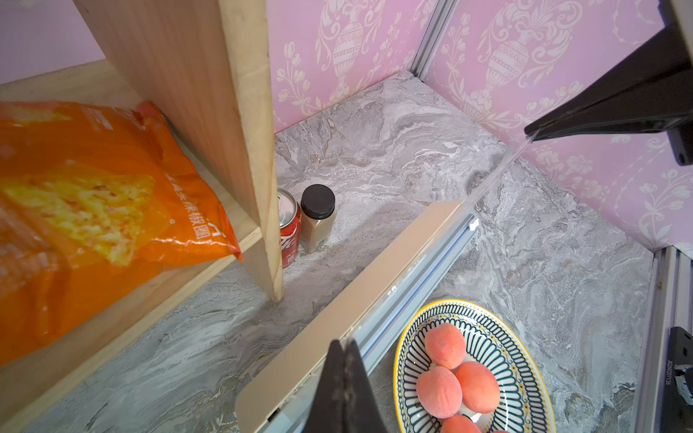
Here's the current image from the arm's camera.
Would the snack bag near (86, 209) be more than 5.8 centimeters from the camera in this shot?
Yes
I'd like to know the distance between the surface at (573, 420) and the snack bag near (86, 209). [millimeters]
Approximately 548 millimeters
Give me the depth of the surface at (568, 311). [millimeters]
Approximately 415 millimeters
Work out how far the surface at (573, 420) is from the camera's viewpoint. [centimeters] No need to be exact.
Approximately 33 centimeters
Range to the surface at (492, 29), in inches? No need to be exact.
Approximately 23 inches
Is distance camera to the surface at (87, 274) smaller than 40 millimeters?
No
